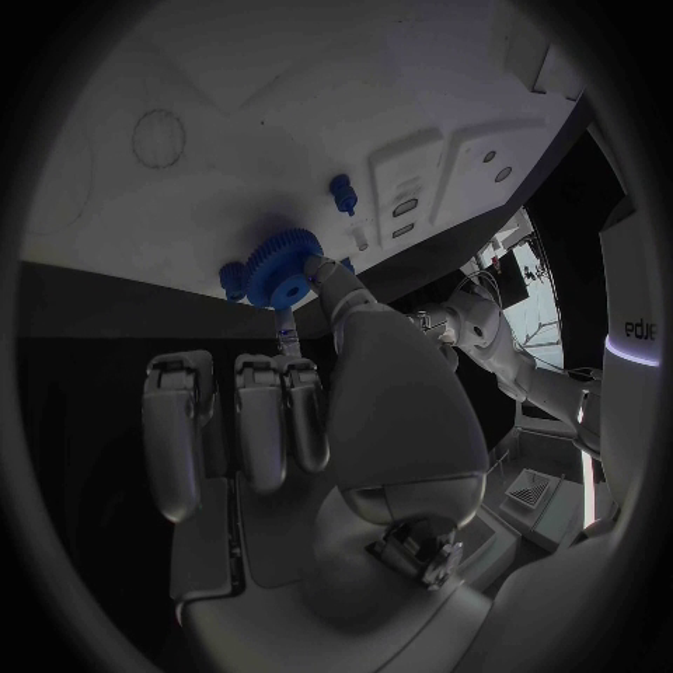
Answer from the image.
Query: Give the depth of the spot at pixel [403, 271] relative to the camera.
A) 6.8 in B) 14.2 in
Result: B)
Query: Give the depth of the spot at pixel [400, 253] relative to the camera.
A) 10.4 in B) 4.7 in
Result: A)
Query: Give the depth of the spot at pixel [410, 240] relative to the camera.
A) 8.7 in B) 21.1 in C) 13.5 in
Result: A)
Query: Give the depth of the spot at pixel [267, 152] relative to the camera.
A) 2.9 in B) 1.5 in C) 0.8 in
Result: A)
Query: Give the depth of the spot at pixel [383, 198] relative to the camera.
A) 2.3 in B) 1.0 in C) 0.5 in D) 5.0 in
Result: D)
